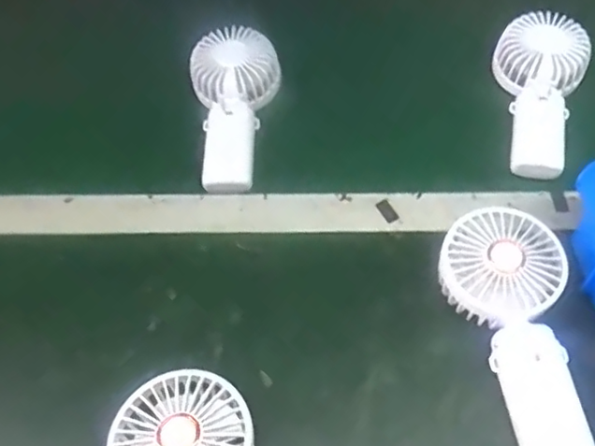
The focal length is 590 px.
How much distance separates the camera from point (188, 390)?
0.385 meters

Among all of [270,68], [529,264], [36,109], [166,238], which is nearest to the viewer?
[529,264]

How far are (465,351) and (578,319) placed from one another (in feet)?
0.292

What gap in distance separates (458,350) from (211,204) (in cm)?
24.3

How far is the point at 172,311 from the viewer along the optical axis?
1.490 feet

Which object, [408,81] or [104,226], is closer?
[104,226]

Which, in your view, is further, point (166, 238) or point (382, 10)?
point (382, 10)

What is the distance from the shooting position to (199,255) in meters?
0.471

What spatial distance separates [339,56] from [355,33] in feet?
0.115

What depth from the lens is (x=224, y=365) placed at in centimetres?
43.2

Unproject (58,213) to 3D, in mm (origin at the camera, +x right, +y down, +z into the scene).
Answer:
(-211, -8, 530)

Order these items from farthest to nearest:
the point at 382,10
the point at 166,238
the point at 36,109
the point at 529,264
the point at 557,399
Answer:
the point at 382,10
the point at 36,109
the point at 166,238
the point at 529,264
the point at 557,399

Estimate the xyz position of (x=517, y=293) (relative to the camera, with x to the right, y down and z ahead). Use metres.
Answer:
(0.152, 0.048, 0.403)

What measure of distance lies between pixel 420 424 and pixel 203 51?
403 mm

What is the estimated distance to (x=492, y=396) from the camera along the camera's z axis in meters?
0.400

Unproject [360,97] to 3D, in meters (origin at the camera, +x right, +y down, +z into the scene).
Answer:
(0.085, -0.167, 0.791)

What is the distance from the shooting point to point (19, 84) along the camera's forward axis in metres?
0.632

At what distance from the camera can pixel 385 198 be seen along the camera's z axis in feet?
1.651

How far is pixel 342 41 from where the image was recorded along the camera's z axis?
764mm

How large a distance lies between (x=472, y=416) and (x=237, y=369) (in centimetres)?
16.8

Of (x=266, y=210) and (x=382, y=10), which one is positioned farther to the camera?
(x=382, y=10)

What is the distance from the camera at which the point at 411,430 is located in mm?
399

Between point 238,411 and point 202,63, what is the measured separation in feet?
1.170
